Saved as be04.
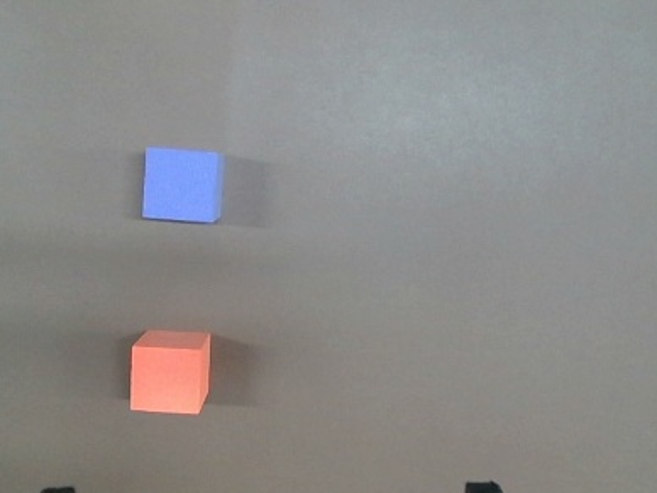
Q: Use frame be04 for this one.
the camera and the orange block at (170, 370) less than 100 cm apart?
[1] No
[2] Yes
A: 2
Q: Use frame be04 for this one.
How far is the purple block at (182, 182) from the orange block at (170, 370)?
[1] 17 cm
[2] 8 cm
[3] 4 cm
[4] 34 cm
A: 1
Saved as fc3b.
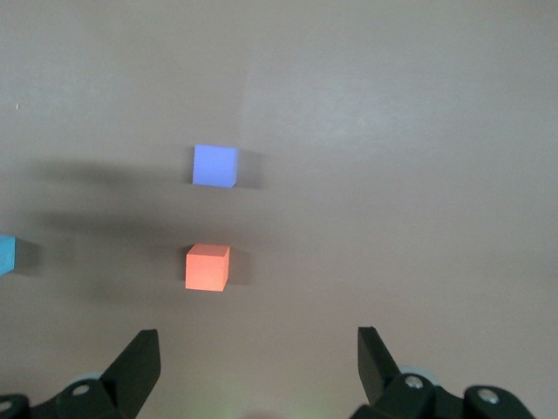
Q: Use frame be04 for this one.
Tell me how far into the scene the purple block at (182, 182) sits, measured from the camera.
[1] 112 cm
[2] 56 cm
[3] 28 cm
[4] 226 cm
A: 2
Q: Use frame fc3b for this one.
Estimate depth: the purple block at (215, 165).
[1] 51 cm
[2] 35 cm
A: 1
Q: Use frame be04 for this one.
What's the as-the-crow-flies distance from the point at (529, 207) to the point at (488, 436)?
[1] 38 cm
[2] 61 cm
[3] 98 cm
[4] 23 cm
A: 4
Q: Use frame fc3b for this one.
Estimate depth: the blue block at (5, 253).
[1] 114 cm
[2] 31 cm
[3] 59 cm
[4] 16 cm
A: 3
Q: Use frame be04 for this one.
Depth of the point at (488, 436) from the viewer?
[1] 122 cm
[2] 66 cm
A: 2
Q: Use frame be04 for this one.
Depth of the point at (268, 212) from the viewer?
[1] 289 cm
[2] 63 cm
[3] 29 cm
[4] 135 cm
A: 2
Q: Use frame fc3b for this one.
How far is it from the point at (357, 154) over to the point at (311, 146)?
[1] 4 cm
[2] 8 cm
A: 2
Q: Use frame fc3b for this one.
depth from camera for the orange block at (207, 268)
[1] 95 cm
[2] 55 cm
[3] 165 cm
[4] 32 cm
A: 2
